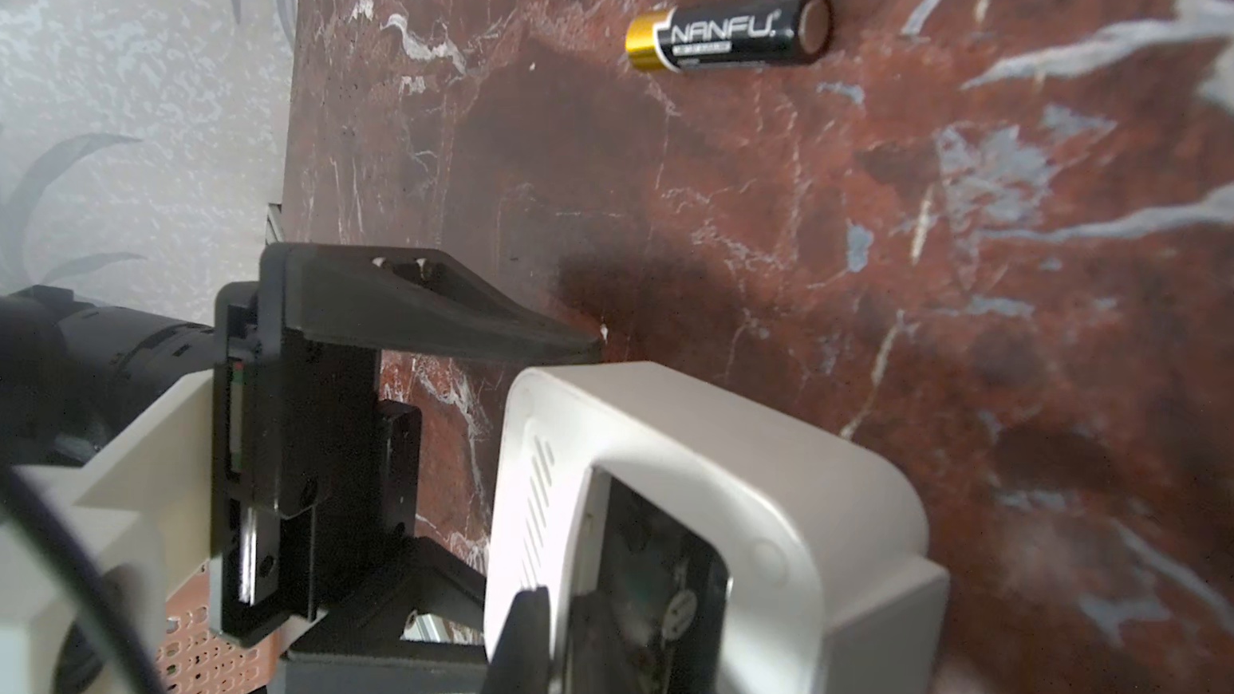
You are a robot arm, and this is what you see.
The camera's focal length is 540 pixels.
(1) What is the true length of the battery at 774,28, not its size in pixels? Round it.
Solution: approximately 5 cm
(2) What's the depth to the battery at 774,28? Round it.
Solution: approximately 11 cm
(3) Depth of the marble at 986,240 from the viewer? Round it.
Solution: approximately 9 cm
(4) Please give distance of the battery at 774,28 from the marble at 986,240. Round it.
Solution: approximately 5 cm
